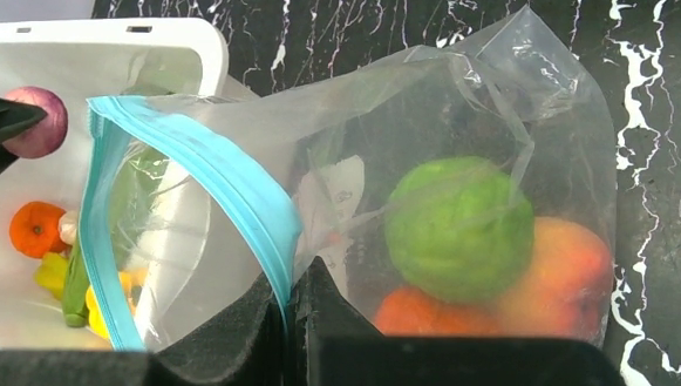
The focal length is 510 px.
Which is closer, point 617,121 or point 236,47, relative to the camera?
point 617,121

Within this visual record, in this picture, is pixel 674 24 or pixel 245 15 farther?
pixel 245 15

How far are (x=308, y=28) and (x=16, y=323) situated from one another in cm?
42.5

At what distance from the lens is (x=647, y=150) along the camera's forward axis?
335 millimetres

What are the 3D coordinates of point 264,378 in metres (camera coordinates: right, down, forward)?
(-0.014, 0.033, 0.089)

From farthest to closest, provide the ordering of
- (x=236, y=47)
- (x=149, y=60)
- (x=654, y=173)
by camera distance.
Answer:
(x=236, y=47) → (x=149, y=60) → (x=654, y=173)

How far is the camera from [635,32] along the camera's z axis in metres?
0.35

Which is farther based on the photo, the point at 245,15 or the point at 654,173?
the point at 245,15

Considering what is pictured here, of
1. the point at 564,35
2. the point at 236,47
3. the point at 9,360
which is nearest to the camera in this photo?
the point at 9,360

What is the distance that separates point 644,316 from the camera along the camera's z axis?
31.6 centimetres

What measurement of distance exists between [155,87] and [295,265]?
466 mm

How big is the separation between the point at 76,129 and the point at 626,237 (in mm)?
645

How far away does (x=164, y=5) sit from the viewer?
64.6cm

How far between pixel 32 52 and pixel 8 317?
0.28 metres

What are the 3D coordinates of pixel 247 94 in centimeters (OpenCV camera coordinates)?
(-7.8, -8.2, 42.3)

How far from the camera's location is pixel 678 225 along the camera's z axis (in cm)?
31.7

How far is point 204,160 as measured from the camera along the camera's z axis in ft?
0.38

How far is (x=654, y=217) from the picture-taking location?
1.065 ft

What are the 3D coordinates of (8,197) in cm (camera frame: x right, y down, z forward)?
(-41.6, 0.6, 61.5)

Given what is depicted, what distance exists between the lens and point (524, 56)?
0.38 m

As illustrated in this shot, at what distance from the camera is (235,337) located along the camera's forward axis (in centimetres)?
8.5

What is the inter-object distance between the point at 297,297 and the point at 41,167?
659mm

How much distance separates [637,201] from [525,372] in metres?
0.35
